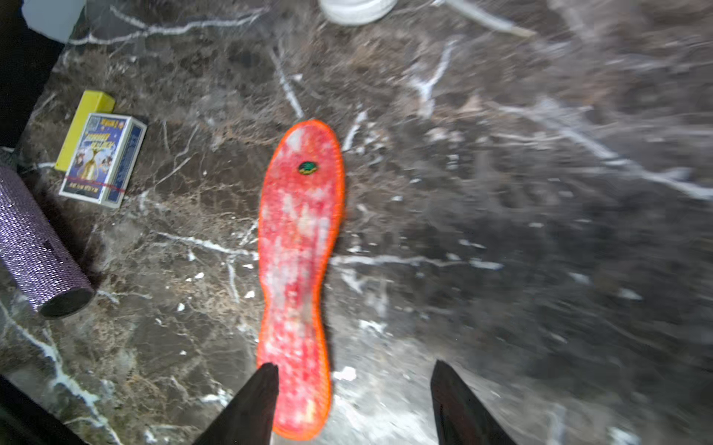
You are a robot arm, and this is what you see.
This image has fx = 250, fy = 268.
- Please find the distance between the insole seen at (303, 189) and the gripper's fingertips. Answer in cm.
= 14.7
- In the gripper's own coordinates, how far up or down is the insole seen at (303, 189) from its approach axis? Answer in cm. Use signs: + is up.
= 2.2
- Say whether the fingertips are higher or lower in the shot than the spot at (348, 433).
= higher
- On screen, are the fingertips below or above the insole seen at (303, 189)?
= below
